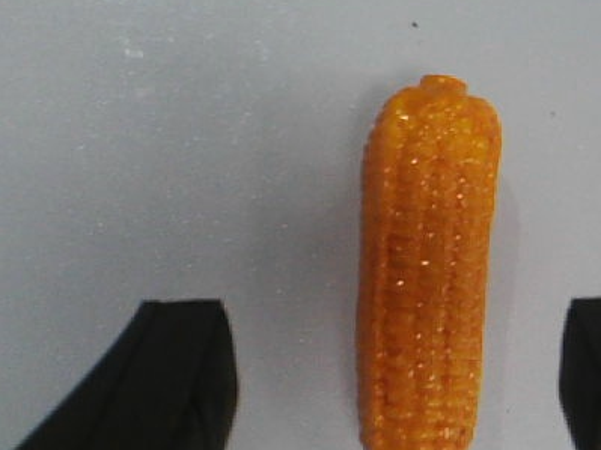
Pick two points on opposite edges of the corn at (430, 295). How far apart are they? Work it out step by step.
Actual size ≈ 4.0 cm
Edge pixels: (360, 290), (484, 300)
Apparent size = √((484 − 360)² + (300 − 290)²) = 124 px
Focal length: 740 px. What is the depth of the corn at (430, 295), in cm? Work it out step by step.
Distance from the camera = focal length × actual size / apparent size = 740 × 4.0 / 124 = 23.9 cm
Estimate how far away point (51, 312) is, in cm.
25.7
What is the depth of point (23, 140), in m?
0.27
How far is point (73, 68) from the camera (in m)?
0.28
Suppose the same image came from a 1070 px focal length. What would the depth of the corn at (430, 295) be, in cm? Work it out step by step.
Distance from the camera = focal length × actual size / apparent size = 1070 × 4.0 / 124 = 34.5 cm
